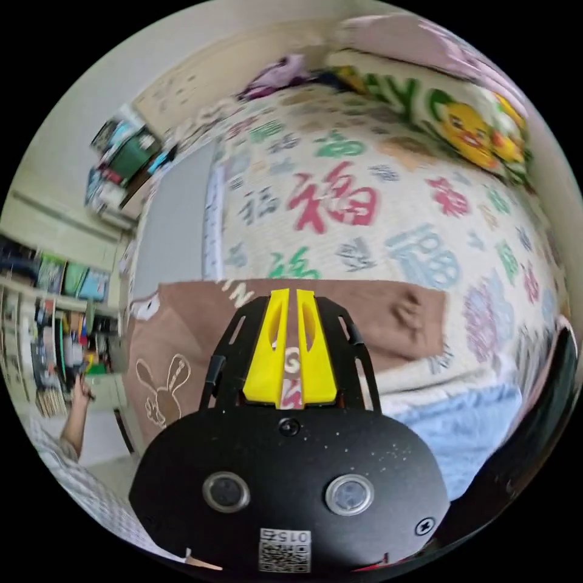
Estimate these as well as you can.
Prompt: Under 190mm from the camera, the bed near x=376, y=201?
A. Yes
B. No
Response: B.

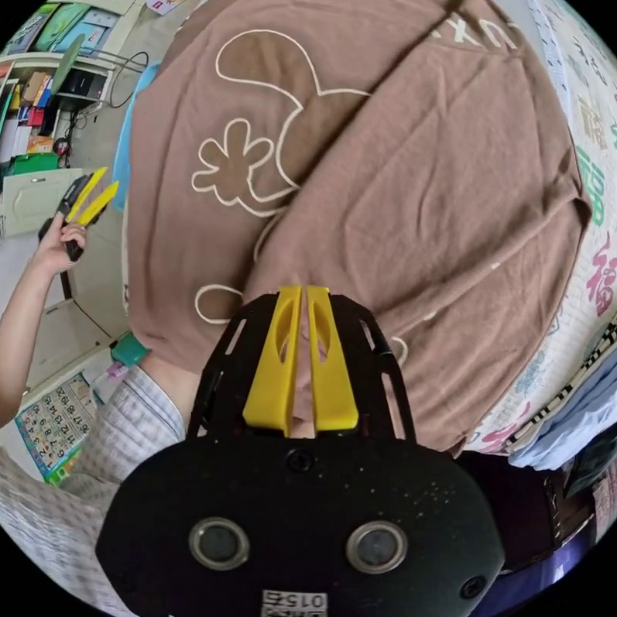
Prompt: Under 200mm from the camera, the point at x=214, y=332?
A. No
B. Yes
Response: A.

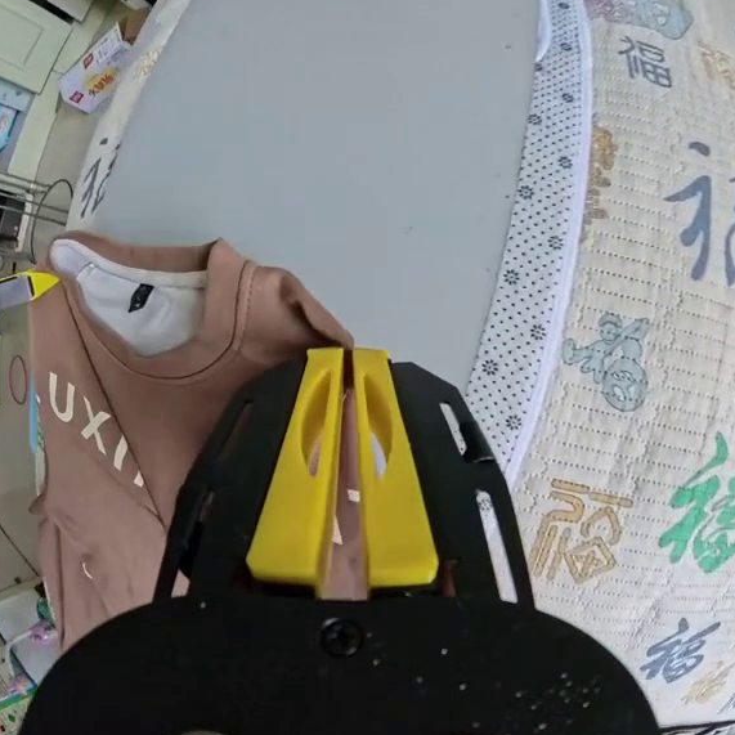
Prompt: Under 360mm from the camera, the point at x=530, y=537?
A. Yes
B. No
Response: A.

